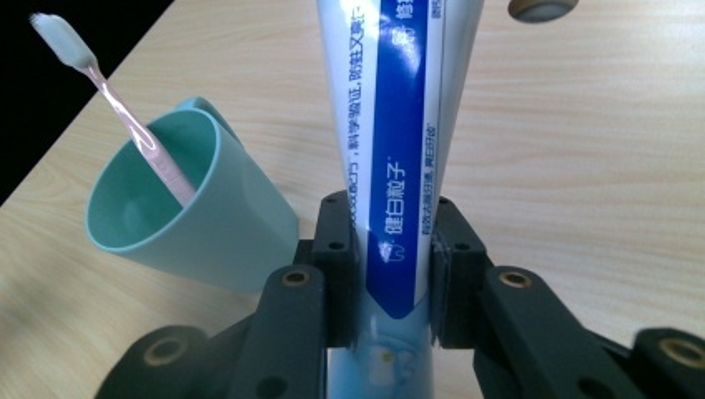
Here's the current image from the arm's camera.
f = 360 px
Looking at a see-through print of this image from behind, is the tube to the right or left of the cup? Format: JSON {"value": "left"}
If the cup got shoved away from the tube, would it move to the right from the camera's view? Format: JSON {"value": "no"}
A graduated filter darkens the photo progressively toward its top edge. Which of the cup or the tube gets darkened more? Format: JSON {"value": "the tube"}
Under the convention that brightness falls off with distance from the lens in a depth image, which object shows up more dimly, the tube or the cup? Format: JSON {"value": "the cup"}
If a flash went off at the camera, which object would its light reach first, the cup or the tube? Format: JSON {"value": "the tube"}
If detections are sorted by top-left-origin y in ascending order, which comes first, the cup or the tube? Format: JSON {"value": "the tube"}
